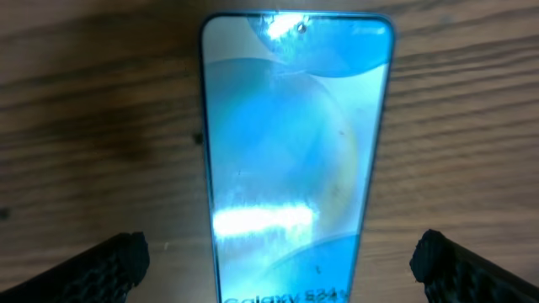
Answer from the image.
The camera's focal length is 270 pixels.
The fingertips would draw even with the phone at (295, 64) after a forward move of 0.044 m.
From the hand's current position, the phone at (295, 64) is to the right.
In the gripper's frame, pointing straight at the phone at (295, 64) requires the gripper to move up.
